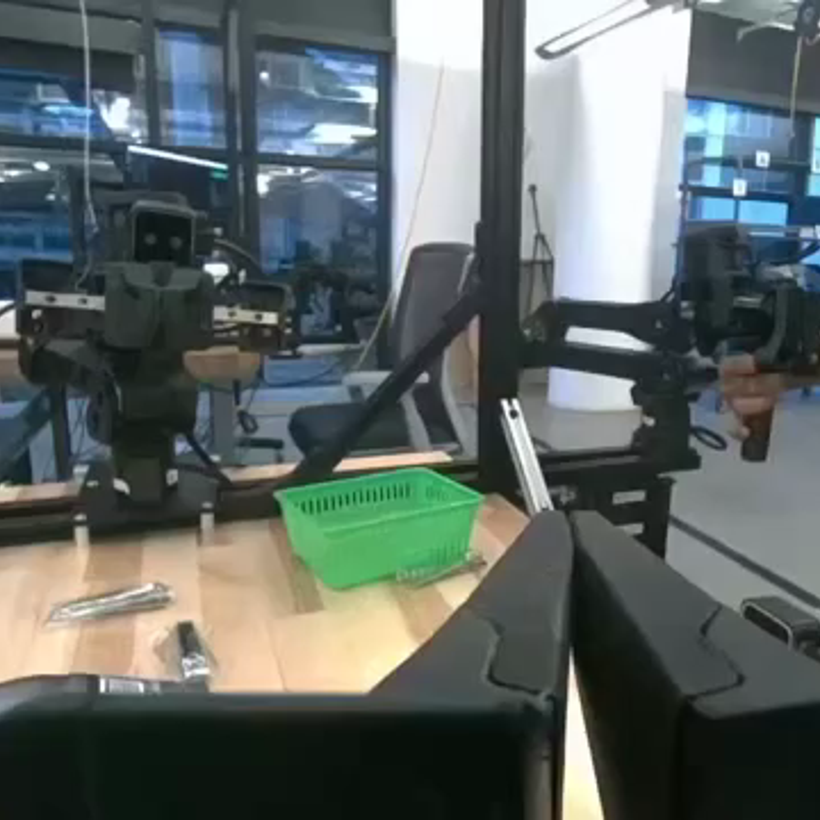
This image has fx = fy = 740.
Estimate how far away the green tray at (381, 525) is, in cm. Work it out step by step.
Physical span: about 16.2 cm
Edges: (291, 543), (477, 510)
Span in pixels = sqrt((477 - 291)^2 + (543 - 510)^2) = 189 px
Distance from the camera = focal length * physical span / span in pixels = 740 * 16.2 / 189 = 63.4 cm
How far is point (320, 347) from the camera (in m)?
2.095
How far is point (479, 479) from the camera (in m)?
0.825
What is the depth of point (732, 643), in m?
0.066
